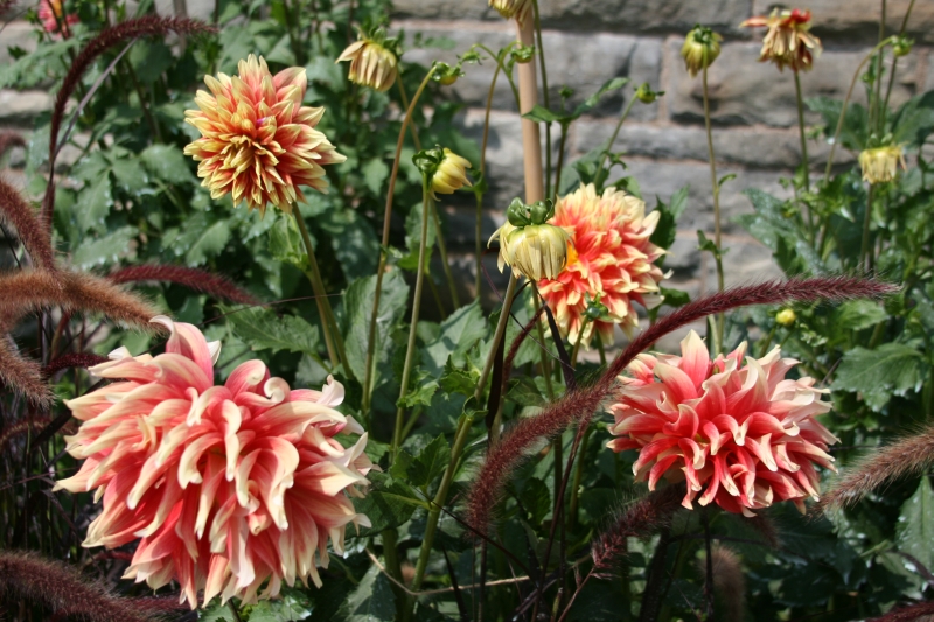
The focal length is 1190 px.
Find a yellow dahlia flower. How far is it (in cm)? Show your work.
Position in the image: (604, 263)
Edges: (586, 344), (614, 188)
Apparent span = √((614 - 586)² + (344 - 188)²) = 158 px
Real span ≈ 12.6 cm
Distance from the camera = focal length × real span / apparent span = 1190 × 12.6 / 158 = 94.9 cm
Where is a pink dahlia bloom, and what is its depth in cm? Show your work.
Position in the image: (215, 470)
Edges: (65, 403), (367, 524)
Apparent span = √((367 - 65)² + (524 - 403)²) = 325 px
Real span ≈ 19.0 cm
Distance from the camera = focal length × real span / apparent span = 1190 × 19.0 / 325 = 69.6 cm
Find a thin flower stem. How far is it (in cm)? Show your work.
Position in the image: (382, 254)
Edges: (364, 416), (434, 65)
Apparent span = √((434 - 364)² + (416 - 65)²) = 358 px
Real span ≈ 28.6 cm
Distance from the camera = focal length × real span / apparent span = 1190 × 28.6 / 358 = 95.1 cm
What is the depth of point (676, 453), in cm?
76.8
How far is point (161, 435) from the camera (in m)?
0.690
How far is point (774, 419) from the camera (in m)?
0.755
